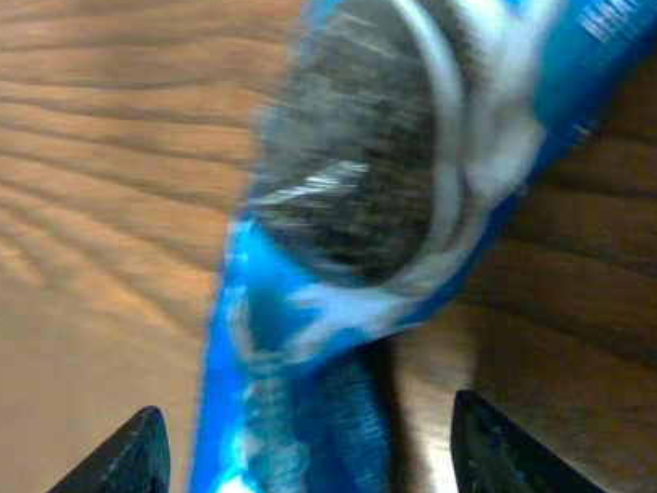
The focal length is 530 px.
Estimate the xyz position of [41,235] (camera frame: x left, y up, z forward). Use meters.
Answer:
(0.107, 0.004, 0.189)

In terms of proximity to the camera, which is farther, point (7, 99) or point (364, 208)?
point (7, 99)

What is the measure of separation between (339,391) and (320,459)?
0.041 ft

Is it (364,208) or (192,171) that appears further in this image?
(192,171)

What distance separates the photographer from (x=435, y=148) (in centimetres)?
7.4

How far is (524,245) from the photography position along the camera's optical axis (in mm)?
98

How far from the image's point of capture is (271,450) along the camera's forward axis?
0.286ft

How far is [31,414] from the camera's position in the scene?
0.20 metres

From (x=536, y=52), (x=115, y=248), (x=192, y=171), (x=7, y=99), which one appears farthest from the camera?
(x=7, y=99)

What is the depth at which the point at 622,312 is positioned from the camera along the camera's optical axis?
91 mm

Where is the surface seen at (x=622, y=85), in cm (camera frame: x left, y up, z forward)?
(-4.8, 2.6, 8.9)

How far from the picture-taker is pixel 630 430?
0.09m

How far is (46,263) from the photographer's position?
18.8cm

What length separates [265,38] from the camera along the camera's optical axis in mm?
128

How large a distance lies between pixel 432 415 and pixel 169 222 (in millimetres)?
89

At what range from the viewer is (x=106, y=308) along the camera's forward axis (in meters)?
0.17

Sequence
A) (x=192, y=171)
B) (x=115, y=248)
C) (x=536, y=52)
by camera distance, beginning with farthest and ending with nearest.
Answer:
(x=115, y=248) → (x=192, y=171) → (x=536, y=52)

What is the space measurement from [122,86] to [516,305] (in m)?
0.13

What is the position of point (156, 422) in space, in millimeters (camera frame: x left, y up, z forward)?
(29, -30, 86)

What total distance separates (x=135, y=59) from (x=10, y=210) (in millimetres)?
93

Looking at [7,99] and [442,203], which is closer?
[442,203]

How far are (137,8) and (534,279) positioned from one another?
5.21 inches
